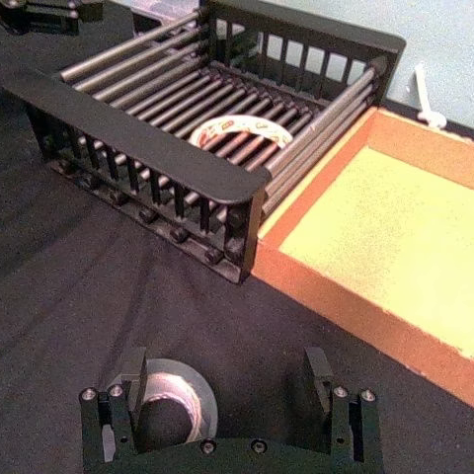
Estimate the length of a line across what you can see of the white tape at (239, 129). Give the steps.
Real size ~ 8.6 cm
Edge pixels: (191, 132), (288, 131)
Size in the image = sqrt((288 - 191)**2 + (132 - 131)**2) = 97 px
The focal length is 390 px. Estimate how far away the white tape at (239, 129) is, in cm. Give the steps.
Distance = focal length * real size / size in the image = 390 * 8.6 / 97 = 34.6 cm
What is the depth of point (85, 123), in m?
0.244
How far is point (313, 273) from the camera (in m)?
0.230
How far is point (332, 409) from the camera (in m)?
0.152
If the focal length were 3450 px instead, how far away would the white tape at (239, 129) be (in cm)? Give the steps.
Distance = focal length * real size / size in the image = 3450 * 8.6 / 97 = 305.9 cm
